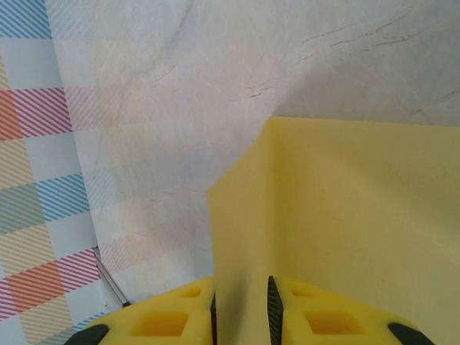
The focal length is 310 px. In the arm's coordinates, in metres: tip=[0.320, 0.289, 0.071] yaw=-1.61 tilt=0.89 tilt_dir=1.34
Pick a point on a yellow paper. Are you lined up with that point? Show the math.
Yellow paper: at (371, 212)
Spot straight below the gripper: (348, 234)
Gap right in the image ≈ 0.009 m
Gap up in the image ≈ 0.012 m
Image right, in the arm's axes = (cos(yaw), sin(yaw)) = (cos(-1.61), sin(-1.61)) = (-0.039, -0.999)
Image up, in the arm's axes = (-sin(yaw), cos(yaw)) = (0.999, -0.039)
Move = gap right * image right + gap up * image up = 0.009 * (-0.039, -0.999) + 0.012 * (0.999, -0.039) = (0.012, -0.009) m
Target = tip + move = (0.320, 0.289) + (0.012, -0.009) = (0.332, 0.280) m
Distance to move = sqrt(0.012^2 + (-0.009)^2) = 0.015 m
Lined up (within 0.02 m)? 0.015 < 0.02, so yes
